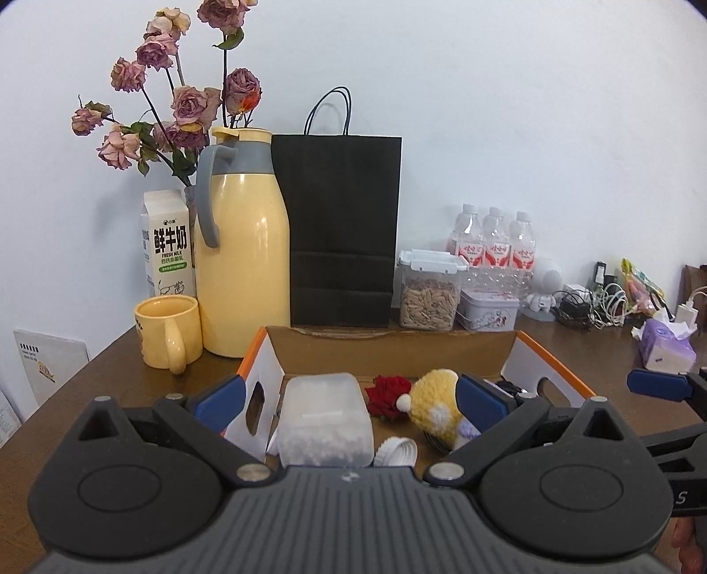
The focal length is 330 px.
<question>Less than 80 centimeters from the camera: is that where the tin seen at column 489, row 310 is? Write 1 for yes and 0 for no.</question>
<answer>1</answer>
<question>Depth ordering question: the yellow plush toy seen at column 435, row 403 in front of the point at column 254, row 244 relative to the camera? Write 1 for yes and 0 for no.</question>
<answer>1</answer>
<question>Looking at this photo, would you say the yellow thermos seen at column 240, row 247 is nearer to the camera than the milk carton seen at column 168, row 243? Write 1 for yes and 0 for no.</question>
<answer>1</answer>
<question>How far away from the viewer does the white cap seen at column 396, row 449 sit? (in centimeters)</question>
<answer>Close to 23.9 centimeters.</answer>
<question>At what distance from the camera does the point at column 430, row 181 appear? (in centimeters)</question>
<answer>The point at column 430, row 181 sits about 62.0 centimeters away.</answer>
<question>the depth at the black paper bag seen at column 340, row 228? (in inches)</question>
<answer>It's about 21.2 inches away.</answer>
